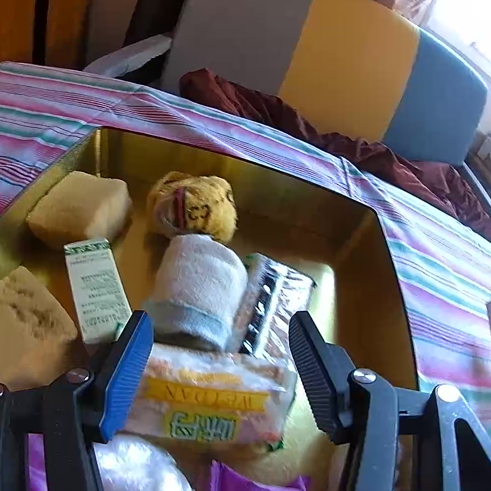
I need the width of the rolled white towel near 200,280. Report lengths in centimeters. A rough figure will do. The width of the rolled white towel near 200,280 is 5 centimeters.
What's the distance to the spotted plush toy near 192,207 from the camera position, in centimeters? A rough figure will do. The spotted plush toy near 192,207 appears at a camera distance of 19 centimeters.
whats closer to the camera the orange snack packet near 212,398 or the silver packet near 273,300 Weighing the orange snack packet near 212,398 against the silver packet near 273,300 for camera distance, the nearer is the orange snack packet.
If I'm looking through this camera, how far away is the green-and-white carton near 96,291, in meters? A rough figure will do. The green-and-white carton near 96,291 appears at a camera distance of 0.15 meters.
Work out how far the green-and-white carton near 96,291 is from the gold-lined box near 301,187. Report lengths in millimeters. The distance of the green-and-white carton near 96,291 from the gold-lined box near 301,187 is about 186 millimeters.
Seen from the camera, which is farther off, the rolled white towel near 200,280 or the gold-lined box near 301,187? Of the rolled white towel near 200,280 and the gold-lined box near 301,187, the one farther from the camera is the gold-lined box.
